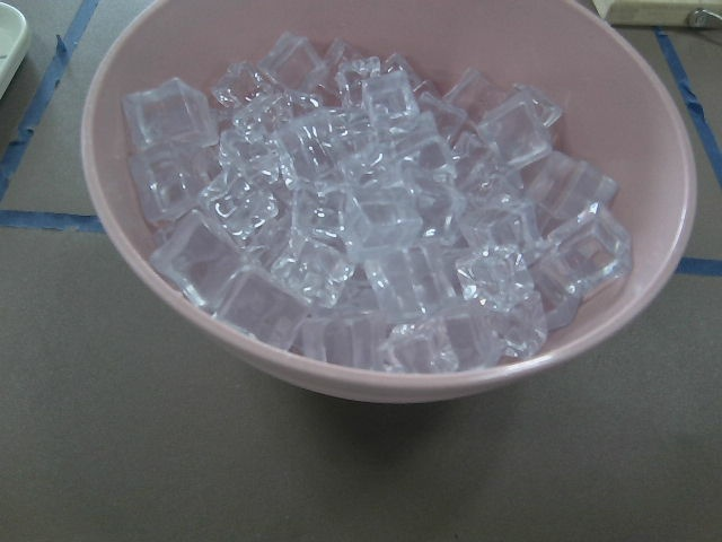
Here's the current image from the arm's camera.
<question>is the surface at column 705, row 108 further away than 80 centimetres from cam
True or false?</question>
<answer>false</answer>
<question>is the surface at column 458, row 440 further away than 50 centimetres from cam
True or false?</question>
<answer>false</answer>
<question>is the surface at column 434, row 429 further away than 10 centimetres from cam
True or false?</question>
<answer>true</answer>
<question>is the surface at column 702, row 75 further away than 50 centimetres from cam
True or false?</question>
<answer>false</answer>
